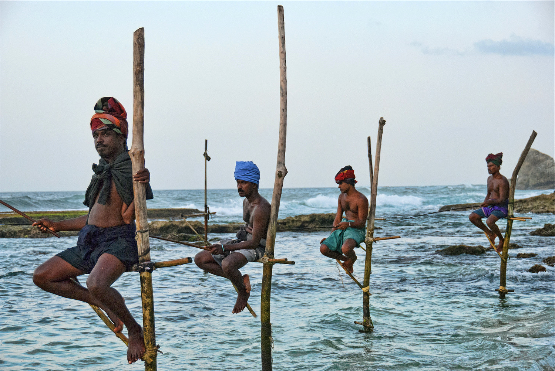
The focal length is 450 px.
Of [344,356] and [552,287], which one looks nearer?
[344,356]

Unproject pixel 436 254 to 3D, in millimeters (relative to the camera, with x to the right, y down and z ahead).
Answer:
(6293, 2712, 17828)

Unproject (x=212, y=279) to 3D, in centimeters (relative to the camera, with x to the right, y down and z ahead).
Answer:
(-192, 281, 1341)

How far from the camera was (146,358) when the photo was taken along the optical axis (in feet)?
12.7

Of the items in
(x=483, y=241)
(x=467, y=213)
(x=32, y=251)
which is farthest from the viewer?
(x=467, y=213)

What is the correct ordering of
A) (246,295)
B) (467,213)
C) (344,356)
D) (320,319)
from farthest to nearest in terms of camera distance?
(467,213)
(320,319)
(344,356)
(246,295)

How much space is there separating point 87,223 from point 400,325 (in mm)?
7051

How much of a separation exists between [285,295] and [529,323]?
217 inches

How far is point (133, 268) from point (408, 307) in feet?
26.6

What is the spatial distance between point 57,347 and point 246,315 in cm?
382

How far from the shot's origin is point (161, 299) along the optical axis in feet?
35.8

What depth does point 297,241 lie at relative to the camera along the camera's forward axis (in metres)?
21.9

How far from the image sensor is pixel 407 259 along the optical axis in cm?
1697

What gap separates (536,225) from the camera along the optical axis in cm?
2606

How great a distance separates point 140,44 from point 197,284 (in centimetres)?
973

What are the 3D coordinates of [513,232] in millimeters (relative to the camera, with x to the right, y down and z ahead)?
(12284, 2476, 23500)

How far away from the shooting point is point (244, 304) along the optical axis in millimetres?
4867

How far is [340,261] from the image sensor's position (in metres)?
7.36

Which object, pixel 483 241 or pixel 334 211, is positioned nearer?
pixel 483 241

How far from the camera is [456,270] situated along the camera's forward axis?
14617 mm

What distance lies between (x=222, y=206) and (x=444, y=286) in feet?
113

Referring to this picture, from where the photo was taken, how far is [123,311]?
369 cm

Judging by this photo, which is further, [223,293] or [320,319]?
[223,293]
